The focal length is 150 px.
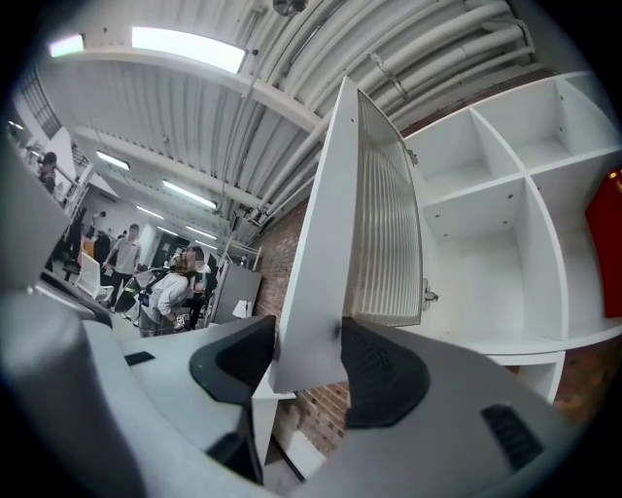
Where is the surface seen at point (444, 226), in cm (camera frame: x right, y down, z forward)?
(38.4, -5.8, 33.5)

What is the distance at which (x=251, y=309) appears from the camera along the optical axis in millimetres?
1520

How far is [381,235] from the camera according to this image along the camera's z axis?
0.17 meters

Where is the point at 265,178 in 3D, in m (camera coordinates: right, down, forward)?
(-0.729, -1.081, 2.167)

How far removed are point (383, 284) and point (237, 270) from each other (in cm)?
208.9

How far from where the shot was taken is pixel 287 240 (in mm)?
1886

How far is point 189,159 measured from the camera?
1851 millimetres

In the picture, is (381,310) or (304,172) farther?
(304,172)

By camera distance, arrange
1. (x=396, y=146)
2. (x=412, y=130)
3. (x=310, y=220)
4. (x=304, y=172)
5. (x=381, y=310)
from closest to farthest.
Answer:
(x=310, y=220) → (x=381, y=310) → (x=396, y=146) → (x=412, y=130) → (x=304, y=172)

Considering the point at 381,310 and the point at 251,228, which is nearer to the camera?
the point at 381,310

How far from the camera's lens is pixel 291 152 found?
163.9 cm

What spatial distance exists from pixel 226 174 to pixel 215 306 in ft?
7.00

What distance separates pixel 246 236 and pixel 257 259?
173.5 centimetres

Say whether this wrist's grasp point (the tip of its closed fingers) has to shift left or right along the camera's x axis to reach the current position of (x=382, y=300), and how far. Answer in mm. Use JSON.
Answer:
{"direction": "right", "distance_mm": 87}

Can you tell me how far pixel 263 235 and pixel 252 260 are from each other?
702 millimetres

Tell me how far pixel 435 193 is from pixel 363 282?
62.5 centimetres

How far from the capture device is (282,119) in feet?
4.10

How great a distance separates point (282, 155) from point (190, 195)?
1948 mm

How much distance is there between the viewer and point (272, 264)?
203.2 centimetres

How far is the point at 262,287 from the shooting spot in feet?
6.71

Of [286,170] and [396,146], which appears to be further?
[286,170]

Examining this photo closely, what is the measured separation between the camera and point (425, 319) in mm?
228

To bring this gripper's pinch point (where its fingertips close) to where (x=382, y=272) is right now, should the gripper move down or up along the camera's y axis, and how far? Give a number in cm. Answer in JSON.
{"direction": "up", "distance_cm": 2.2}

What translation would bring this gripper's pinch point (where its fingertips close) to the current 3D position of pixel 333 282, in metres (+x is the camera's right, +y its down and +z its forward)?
(0.024, -0.026, 0.001)

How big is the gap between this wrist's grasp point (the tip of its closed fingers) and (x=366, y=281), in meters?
0.07

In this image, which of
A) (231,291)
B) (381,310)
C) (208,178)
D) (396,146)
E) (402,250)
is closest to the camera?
(381,310)

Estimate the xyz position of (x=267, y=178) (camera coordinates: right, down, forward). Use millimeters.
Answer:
(-696, -1078, 2166)
